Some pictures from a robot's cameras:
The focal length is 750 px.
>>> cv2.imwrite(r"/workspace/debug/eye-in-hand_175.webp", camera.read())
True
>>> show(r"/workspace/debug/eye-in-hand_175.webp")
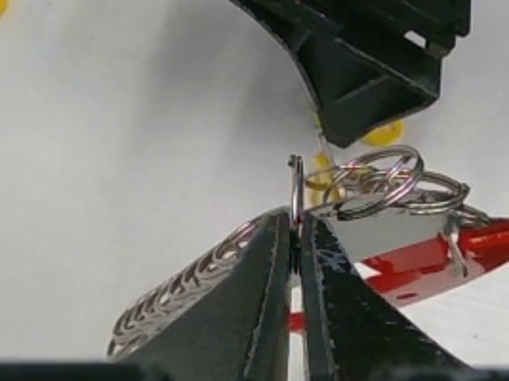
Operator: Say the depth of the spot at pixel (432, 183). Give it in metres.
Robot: 0.186 m.
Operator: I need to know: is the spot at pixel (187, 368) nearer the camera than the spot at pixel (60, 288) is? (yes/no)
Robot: Yes.
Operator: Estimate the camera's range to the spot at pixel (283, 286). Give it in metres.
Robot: 0.110 m.
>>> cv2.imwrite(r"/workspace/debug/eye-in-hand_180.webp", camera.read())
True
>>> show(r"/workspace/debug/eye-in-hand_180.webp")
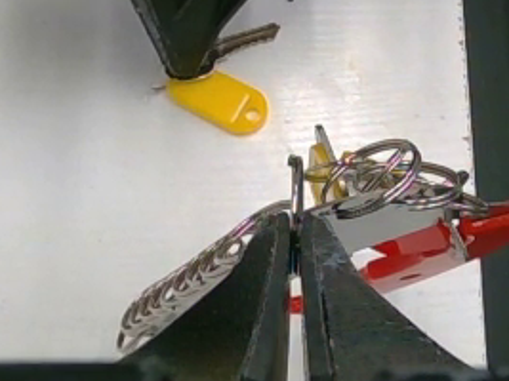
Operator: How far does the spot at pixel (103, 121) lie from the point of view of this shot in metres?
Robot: 0.337 m.
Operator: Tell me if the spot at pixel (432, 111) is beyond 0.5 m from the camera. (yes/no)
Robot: No.
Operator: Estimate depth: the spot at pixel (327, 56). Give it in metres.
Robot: 0.333 m.
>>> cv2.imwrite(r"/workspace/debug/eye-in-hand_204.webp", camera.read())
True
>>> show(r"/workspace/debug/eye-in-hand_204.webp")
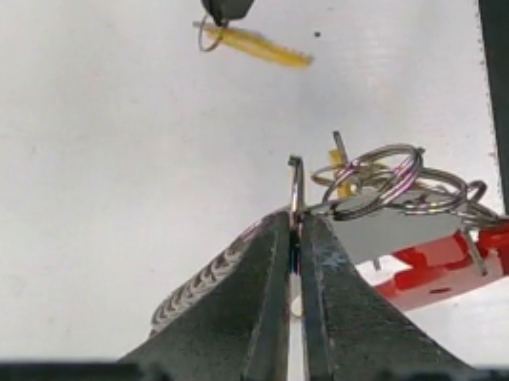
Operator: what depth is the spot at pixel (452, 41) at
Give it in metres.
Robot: 0.347 m.
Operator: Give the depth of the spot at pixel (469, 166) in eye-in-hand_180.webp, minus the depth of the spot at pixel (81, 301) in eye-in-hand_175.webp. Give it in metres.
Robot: -0.063 m.
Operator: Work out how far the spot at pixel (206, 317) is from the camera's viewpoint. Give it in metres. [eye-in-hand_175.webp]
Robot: 0.095 m.
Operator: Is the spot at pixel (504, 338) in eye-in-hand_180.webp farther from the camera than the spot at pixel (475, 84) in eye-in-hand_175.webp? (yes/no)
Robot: No.
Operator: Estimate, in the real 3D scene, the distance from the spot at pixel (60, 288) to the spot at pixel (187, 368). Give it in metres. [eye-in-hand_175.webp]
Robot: 0.319 m.
